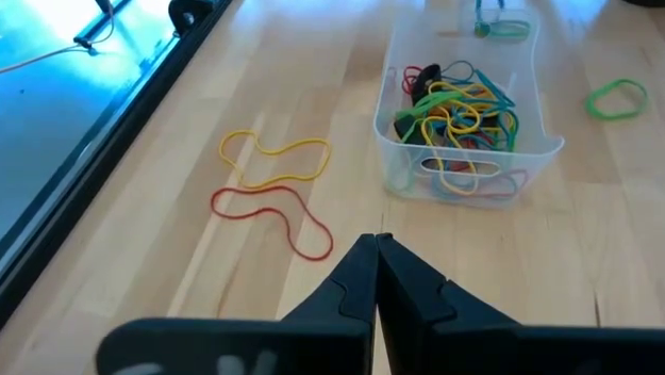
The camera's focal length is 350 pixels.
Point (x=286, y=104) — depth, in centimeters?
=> Looks like 42.4 cm.
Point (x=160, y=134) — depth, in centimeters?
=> Looks like 41.8 cm.
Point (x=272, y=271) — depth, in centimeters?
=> Looks like 29.8 cm.
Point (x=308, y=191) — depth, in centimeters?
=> Looks like 34.4 cm.
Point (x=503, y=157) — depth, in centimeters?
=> Looks like 26.5 cm.
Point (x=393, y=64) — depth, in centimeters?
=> Looks like 44.6 cm.
